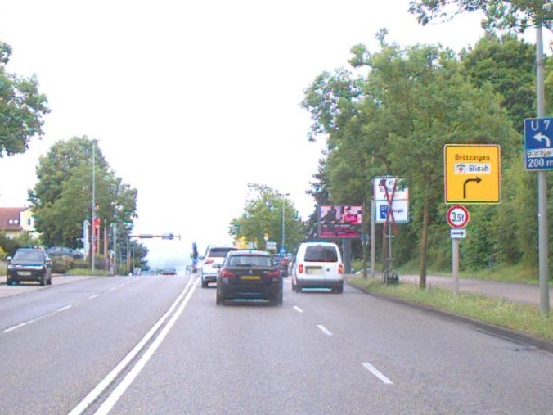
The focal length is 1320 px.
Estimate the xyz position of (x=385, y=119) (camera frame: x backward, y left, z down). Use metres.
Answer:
(-40.80, -3.38, -2.56)

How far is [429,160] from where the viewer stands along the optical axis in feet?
129

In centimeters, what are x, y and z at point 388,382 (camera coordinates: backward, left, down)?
(-1517, -130, 192)

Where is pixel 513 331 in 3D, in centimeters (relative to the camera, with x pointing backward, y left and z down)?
(-2456, -442, 220)

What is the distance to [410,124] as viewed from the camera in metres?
40.7

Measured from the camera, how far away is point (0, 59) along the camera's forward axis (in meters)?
32.5

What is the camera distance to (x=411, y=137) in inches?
1562

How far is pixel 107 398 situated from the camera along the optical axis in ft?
44.2

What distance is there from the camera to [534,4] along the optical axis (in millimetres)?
19976

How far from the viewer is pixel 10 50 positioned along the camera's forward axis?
32906 mm

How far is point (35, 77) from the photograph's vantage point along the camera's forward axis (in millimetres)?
39086

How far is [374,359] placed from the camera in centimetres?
1857

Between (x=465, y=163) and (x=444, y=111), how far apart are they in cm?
497
